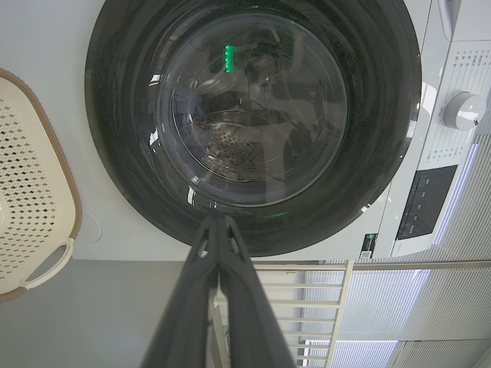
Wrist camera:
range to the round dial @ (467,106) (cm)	31.7
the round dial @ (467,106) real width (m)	0.049
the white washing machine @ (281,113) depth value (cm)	39.6
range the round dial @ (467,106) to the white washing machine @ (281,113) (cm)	24.7
